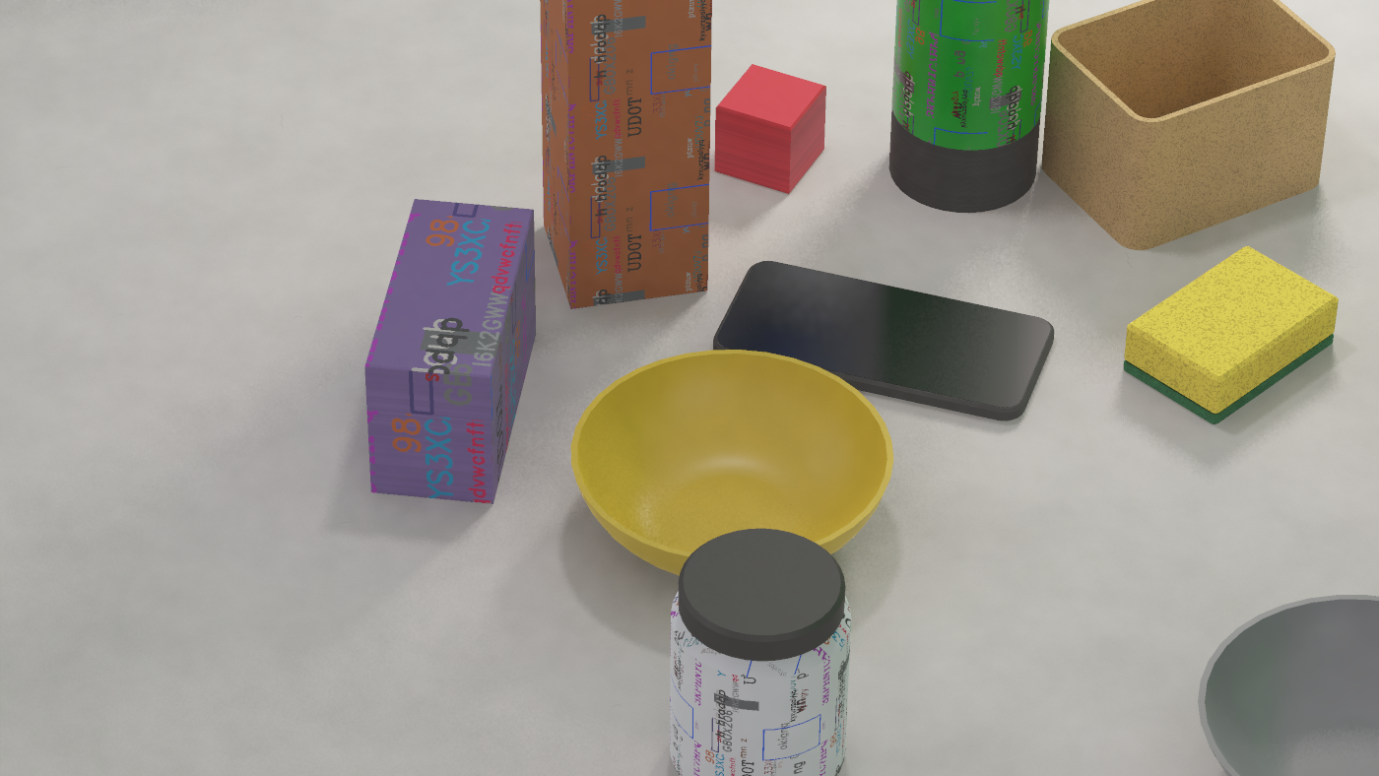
* **deeper of the jar at x=759, y=658 and the phone at x=890, y=339:** The phone.
* **estimated depth of the spot at pixel x=703, y=142:** 211cm.
* **lens-to-bowl at x=729, y=453 distance:** 207cm.
* **distance from camera to the spot at pixel x=725, y=566:** 186cm.
* **distance camera to the sponge at x=1230, y=334:** 210cm.
* **range the jar at x=759, y=658 to the sponge at x=1230, y=334:** 38cm.
